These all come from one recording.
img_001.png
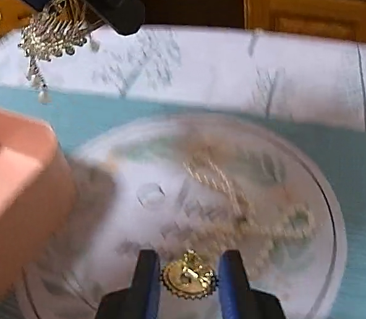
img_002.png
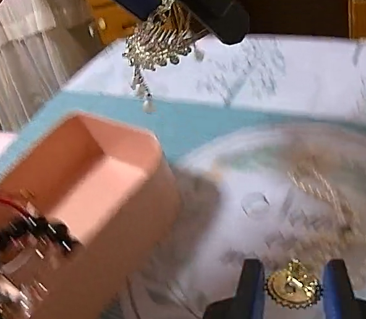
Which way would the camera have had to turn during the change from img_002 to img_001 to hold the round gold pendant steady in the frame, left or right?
left

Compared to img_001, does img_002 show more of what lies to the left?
yes

